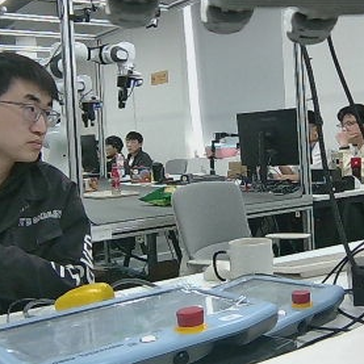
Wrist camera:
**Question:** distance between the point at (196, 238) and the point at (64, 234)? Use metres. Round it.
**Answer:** About 1.0 m.

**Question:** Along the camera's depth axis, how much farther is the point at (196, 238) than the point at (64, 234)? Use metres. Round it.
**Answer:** About 1.0 m.

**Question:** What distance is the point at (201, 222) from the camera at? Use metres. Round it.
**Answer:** About 2.3 m.

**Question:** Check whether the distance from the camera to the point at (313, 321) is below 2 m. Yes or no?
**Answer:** Yes.

